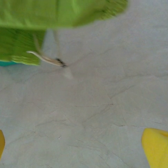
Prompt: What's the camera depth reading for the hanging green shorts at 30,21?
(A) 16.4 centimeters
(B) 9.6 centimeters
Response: A

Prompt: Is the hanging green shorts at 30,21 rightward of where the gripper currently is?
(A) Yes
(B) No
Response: B

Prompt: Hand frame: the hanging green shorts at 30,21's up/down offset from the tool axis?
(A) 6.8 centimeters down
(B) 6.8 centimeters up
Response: B

